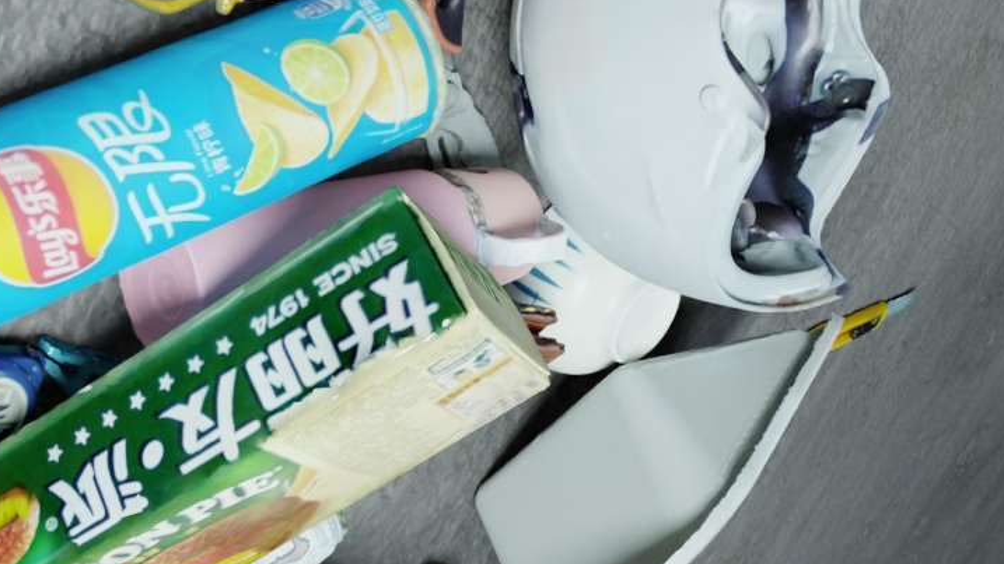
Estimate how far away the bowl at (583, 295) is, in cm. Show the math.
Opposite edges: (519, 278), (647, 354)
Actual size across the line of sight ~ 8.8 cm
Size in the image = sqrt((647 - 519)**2 + (354 - 278)**2) = 149 px
Focal length ~ 1280 px
Depth = focal length * actual size / size in the image = 1280 * 8.8 / 149 = 75.6 cm
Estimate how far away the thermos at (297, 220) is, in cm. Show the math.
Opposite edges: (119, 282), (545, 211)
Actual size across the line of sight ~ 19.0 cm
Size in the image = sqrt((545 - 119)**2 + (282 - 211)**2) = 432 px
Depth = focal length * actual size / size in the image = 1280 * 19.0 / 432 = 56.3 cm
